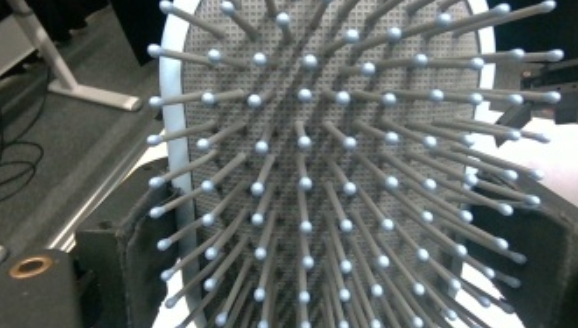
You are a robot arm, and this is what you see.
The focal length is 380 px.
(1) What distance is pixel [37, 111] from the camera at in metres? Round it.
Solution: Around 1.7 meters.
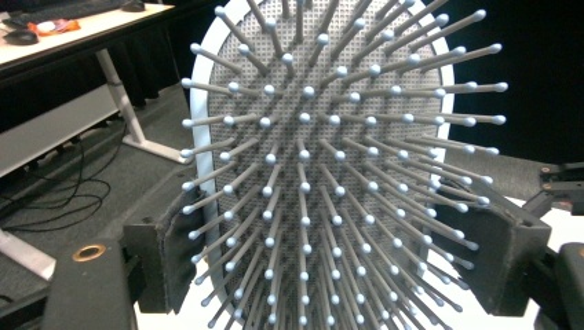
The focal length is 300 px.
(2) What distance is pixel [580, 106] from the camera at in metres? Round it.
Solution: Around 0.9 meters.
